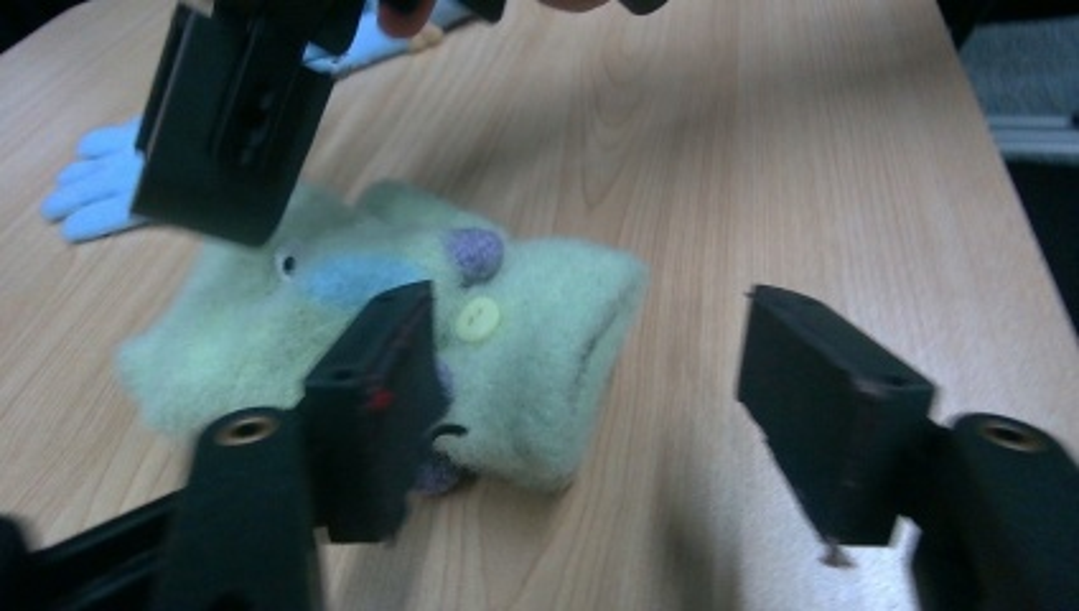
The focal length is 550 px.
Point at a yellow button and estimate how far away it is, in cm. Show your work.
Location: (479, 316)
Endpoints: (459, 337), (495, 301)
Size in pixels = √((495 - 459)² + (337 - 301)²) = 51 px
Real size ≈ 1.2 cm
Depth = focal length · real size / size in pixels = 550 · 1.2 / 51 = 12.9 cm
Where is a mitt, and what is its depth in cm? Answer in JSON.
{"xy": [522, 375], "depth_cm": 11.9}
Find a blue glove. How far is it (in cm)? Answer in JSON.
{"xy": [92, 192], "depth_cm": 24.7}
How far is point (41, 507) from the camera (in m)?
0.16
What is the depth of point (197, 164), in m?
0.10
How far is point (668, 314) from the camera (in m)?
0.16
